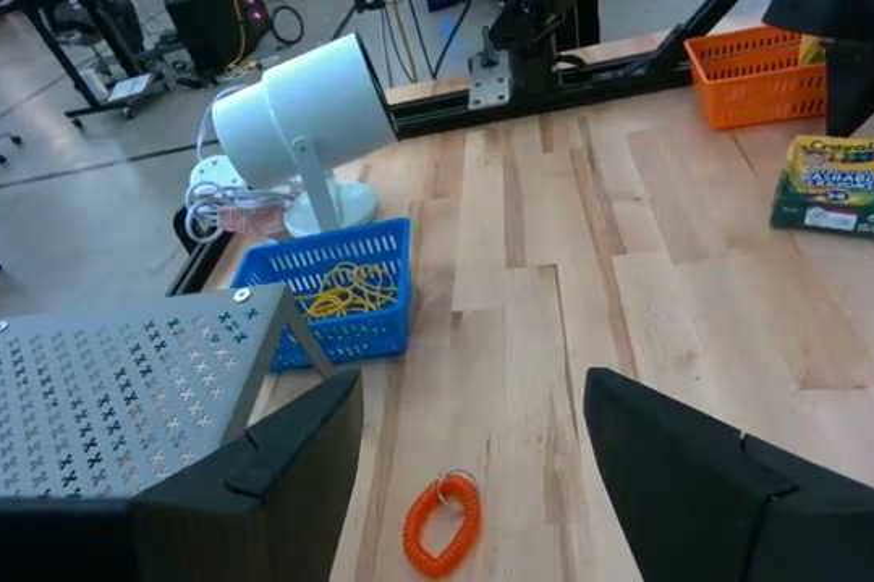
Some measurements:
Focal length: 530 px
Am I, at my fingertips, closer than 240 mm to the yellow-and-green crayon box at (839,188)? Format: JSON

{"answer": false}

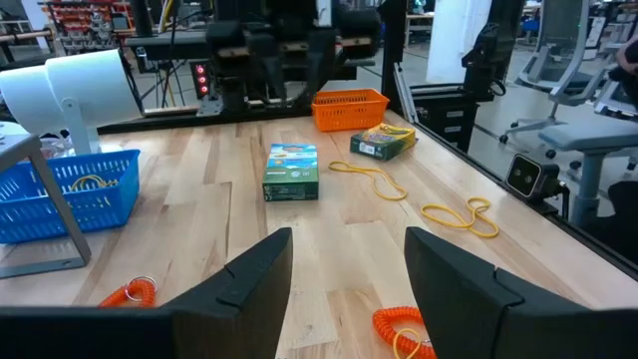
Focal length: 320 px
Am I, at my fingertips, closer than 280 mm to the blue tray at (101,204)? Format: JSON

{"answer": false}

